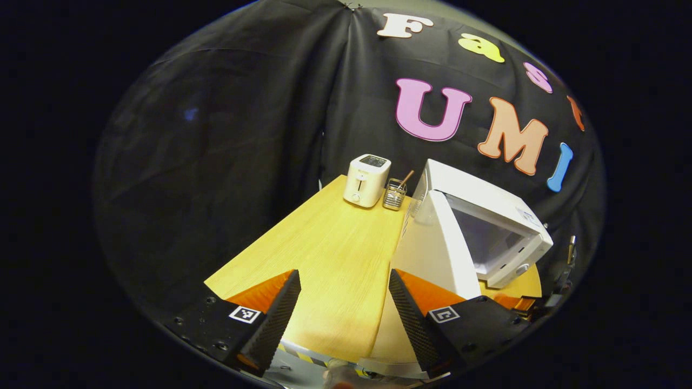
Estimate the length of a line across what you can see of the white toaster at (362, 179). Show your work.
True span ≈ 13.7 cm
Edges: (347, 175), (384, 185)
Span in pixels = √((384 − 347)² + (185 − 175)²) = 38 px
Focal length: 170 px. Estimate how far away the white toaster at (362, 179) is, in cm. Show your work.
Depth = focal length × true span / span in pixels = 170 × 13.7 / 38 = 61.3 cm
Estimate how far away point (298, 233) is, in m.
0.452
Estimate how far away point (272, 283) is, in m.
0.106
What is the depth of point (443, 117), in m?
0.564
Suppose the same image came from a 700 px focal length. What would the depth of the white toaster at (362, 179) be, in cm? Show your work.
Depth = focal length × true span / span in pixels = 700 × 13.7 / 38 = 252.4 cm
